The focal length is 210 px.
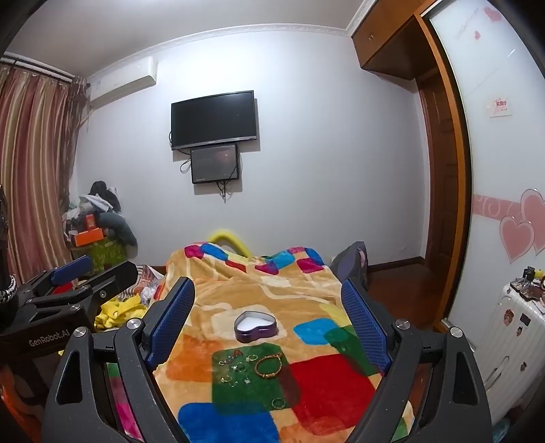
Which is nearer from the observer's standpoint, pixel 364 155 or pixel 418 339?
pixel 418 339

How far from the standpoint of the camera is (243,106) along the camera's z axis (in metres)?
1.52

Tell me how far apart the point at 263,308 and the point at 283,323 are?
90 millimetres

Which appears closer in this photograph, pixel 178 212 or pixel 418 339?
pixel 418 339

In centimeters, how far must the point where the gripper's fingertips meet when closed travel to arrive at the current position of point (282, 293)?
54.2

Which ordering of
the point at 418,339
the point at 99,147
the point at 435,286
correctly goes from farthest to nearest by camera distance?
1. the point at 99,147
2. the point at 435,286
3. the point at 418,339

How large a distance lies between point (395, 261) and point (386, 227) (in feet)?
1.36

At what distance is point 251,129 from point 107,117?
1.60 meters

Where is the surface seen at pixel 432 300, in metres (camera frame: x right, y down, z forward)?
(1.357, 0.613, 1.236)

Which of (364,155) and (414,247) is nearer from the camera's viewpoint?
(364,155)

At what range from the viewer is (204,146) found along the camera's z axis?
159.4 cm

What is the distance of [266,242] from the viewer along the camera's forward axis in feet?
5.98

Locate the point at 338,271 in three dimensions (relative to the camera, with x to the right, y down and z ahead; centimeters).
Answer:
(59.0, 37.7, 162.4)

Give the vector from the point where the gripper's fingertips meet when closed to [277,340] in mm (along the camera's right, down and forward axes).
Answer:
(24, 222, 294)

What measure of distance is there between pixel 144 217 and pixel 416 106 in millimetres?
3012

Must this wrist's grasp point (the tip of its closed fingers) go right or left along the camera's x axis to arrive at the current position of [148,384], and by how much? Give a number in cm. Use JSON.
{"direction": "left", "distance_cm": 4.4}

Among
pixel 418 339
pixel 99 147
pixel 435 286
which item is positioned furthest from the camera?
pixel 99 147

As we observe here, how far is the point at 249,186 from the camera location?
172.5 centimetres

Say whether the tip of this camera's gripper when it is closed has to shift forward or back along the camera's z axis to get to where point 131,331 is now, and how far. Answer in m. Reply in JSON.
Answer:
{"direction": "back", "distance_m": 0.054}

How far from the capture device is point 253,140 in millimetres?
1648

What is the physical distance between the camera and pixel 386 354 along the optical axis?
0.07 metres

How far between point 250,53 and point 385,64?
127.5 centimetres

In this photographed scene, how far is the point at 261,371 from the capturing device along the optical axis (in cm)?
32.8

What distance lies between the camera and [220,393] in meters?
0.27

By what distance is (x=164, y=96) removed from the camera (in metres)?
1.54

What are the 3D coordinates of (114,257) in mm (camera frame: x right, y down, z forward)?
(-1407, 294, 1584)

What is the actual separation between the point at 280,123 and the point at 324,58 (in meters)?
0.86
